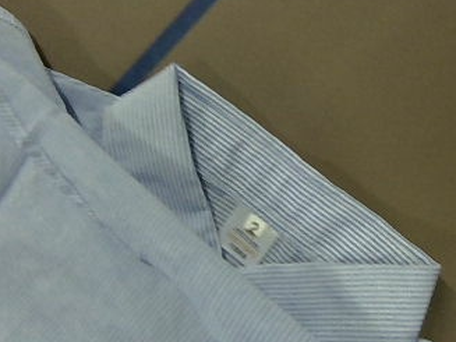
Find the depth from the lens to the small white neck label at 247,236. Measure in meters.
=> Roughly 0.321 meters
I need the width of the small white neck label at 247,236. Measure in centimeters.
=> Roughly 2.5 centimeters
